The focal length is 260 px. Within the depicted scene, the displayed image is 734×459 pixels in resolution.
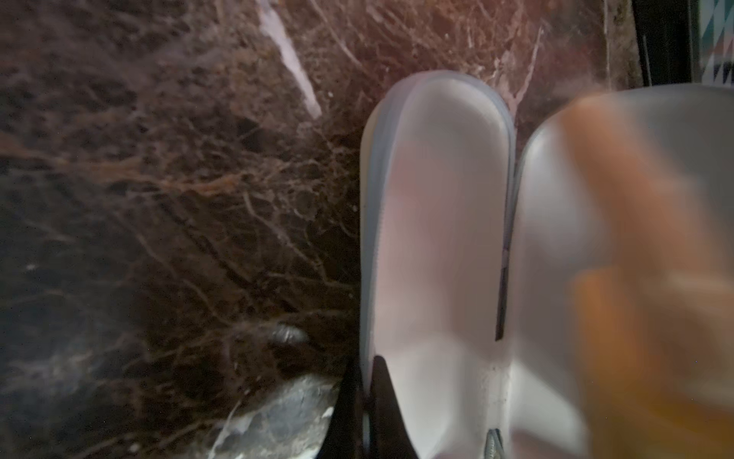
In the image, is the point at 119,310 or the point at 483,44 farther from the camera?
the point at 483,44

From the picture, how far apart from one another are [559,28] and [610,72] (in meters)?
0.08

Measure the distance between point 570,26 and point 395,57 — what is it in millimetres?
142

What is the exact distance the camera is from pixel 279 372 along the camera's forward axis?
0.302 ft

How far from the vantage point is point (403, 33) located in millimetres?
100

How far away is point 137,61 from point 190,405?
9.1 cm

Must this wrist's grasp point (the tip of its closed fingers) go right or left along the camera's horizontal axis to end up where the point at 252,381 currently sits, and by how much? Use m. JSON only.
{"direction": "left", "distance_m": 0.037}

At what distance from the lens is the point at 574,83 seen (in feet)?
0.56

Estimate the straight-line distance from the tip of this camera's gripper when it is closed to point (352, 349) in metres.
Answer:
0.01

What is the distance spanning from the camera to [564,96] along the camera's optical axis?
0.17 metres

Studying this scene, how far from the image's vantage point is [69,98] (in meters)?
0.06

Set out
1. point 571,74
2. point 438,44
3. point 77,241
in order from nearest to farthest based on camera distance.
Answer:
1. point 77,241
2. point 438,44
3. point 571,74

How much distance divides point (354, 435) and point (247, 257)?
0.183 ft

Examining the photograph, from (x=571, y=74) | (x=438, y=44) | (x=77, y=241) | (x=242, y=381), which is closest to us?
(x=77, y=241)

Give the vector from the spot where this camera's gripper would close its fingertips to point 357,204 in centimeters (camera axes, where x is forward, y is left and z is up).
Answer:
(0.4, 0.1, 5.7)

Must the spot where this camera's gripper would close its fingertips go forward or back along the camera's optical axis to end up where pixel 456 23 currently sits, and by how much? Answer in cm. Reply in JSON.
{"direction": "forward", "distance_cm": 1.8}

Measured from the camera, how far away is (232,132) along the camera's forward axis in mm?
75

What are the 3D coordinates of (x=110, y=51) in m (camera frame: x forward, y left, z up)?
(0.061, 0.059, 0.038)

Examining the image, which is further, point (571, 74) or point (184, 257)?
point (571, 74)

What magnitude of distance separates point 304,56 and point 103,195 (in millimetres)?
66

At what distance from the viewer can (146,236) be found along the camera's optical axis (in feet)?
0.22

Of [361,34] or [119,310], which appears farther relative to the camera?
[361,34]

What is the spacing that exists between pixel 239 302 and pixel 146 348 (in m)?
0.03

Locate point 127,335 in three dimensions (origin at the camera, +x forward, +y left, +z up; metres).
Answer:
(0.069, 0.063, -0.028)

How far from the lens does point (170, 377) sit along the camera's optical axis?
75 millimetres

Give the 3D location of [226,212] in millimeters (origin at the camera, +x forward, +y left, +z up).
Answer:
(77, 40, 3)

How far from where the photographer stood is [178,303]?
7.4cm
